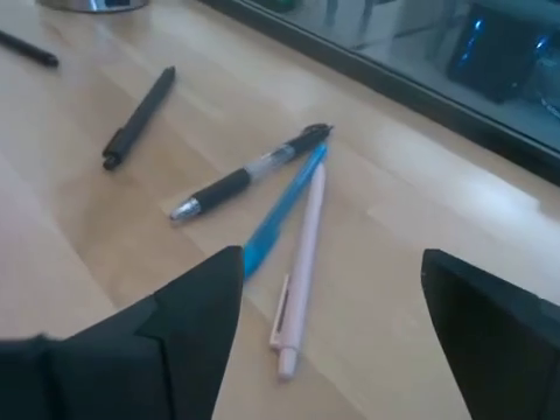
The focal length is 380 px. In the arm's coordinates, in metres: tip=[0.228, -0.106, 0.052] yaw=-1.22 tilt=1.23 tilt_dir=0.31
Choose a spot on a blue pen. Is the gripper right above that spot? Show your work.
Blue pen: at (258, 246)
Going straight down, the gripper lands at: (307, 383)
Gap right in the image ≈ -0.026 m
Gap up in the image ≈ 0.069 m
Image right, in the arm's axes = (cos(yaw), sin(yaw)) = (cos(-1.22), sin(-1.22)) = (0.344, -0.939)
Image up, in the arm's axes = (-sin(yaw), cos(yaw)) = (0.939, 0.344)
Move = gap right * image right + gap up * image up = -0.026 * (0.344, -0.939) + 0.069 * (0.939, 0.344) = (0.056, 0.048) m
Target = tip + move = (0.228, -0.106) + (0.056, 0.048) = (0.284, -0.058) m
Length of the move = sqrt(0.056^2 + 0.048^2) = 0.074 m
Lined up (within 0.02 m)? 0.074 >= 0.02, so no
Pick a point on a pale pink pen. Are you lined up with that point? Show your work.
Pale pink pen: at (287, 334)
Going straight down, the gripper lands at: (307, 383)
Gap right in the image ≈ -0.008 m
Gap up in the image ≈ 0.021 m
Image right, in the arm's axes = (cos(yaw), sin(yaw)) = (cos(-1.22), sin(-1.22)) = (0.344, -0.939)
Image up, in the arm's axes = (-sin(yaw), cos(yaw)) = (0.939, 0.344)
Move = gap right * image right + gap up * image up = -0.008 * (0.344, -0.939) + 0.021 * (0.939, 0.344) = (0.017, 0.015) m
Target = tip + move = (0.228, -0.106) + (0.017, 0.015) = (0.245, -0.091) m
Length of the move = sqrt(0.017^2 + 0.015^2) = 0.023 m
Lined up (within 0.02 m)? 0.023 >= 0.02, so no
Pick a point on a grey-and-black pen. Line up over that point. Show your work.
Grey-and-black pen: at (232, 184)
Going straight down, the gripper lands at: (307, 383)
Gap right in the image ≈ -0.045 m
Gap up in the image ≈ 0.108 m
Image right, in the arm's axes = (cos(yaw), sin(yaw)) = (cos(-1.22), sin(-1.22)) = (0.344, -0.939)
Image up, in the arm's axes = (-sin(yaw), cos(yaw)) = (0.939, 0.344)
Move = gap right * image right + gap up * image up = -0.045 * (0.344, -0.939) + 0.108 * (0.939, 0.344) = (0.086, 0.079) m
Target = tip + move = (0.228, -0.106) + (0.086, 0.079) = (0.314, -0.027) m
Length of the move = sqrt(0.086^2 + 0.079^2) = 0.117 m
Lined up to begin with (within 0.02 m)? 0.117 >= 0.02, so no
